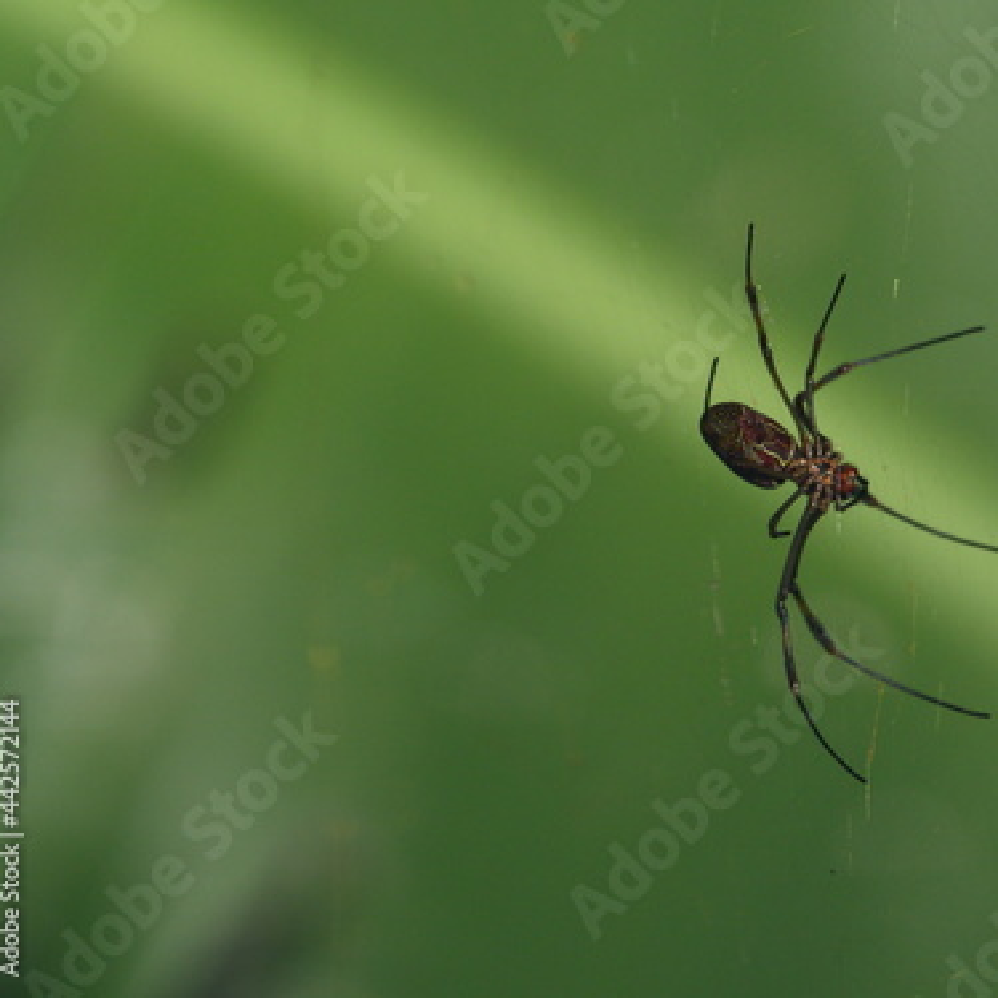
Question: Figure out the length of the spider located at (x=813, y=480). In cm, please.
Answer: approximately 7.5 cm

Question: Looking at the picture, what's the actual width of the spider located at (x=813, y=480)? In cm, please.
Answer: approximately 3.7 cm

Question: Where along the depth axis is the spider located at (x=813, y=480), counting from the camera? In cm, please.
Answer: approximately 30.2 cm

